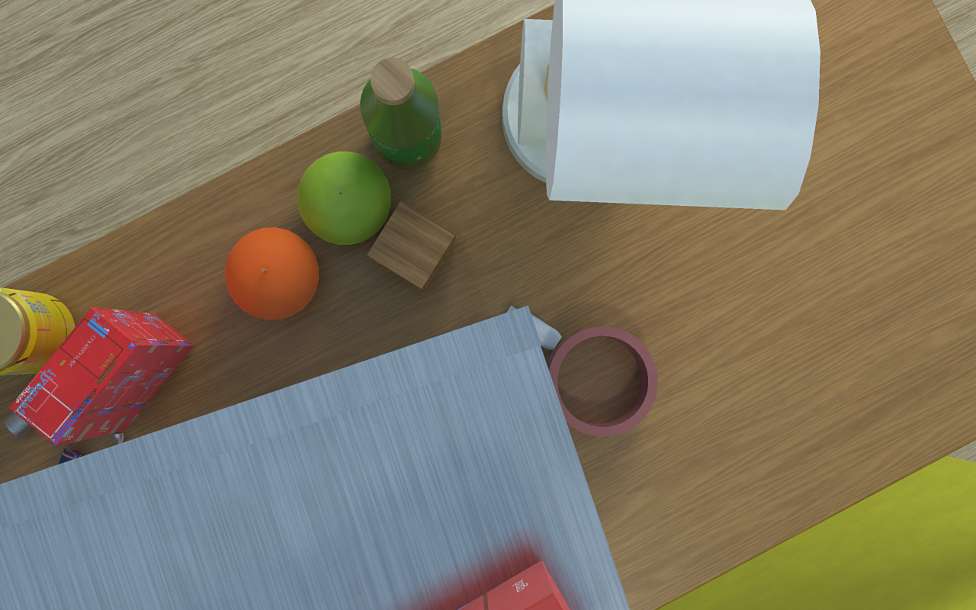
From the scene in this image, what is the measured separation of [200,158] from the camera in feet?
6.041

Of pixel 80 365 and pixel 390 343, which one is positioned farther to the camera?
pixel 390 343

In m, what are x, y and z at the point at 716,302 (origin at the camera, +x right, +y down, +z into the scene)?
(0.200, -0.002, 1.103)

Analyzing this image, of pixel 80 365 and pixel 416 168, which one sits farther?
pixel 416 168

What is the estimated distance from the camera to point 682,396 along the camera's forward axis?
1.099m

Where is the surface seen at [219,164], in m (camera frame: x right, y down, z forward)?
(-0.392, -0.206, 1.841)

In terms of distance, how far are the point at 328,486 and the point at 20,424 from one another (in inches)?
25.74

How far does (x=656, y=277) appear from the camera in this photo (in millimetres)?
1103

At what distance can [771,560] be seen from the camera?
5.501 ft

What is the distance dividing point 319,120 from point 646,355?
93.5 cm

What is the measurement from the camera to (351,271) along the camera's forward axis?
109.8 cm

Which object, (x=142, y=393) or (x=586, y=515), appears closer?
(x=586, y=515)

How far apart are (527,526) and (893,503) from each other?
1.263 m

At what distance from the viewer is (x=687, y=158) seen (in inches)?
20.57

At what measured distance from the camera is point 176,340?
105.0cm

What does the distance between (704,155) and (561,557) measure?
17.5cm

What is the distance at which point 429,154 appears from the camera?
3.506 feet

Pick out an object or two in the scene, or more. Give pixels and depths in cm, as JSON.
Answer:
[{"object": "bottle", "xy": [401, 114], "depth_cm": 92.3}, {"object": "block", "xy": [412, 245], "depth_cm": 104.6}]
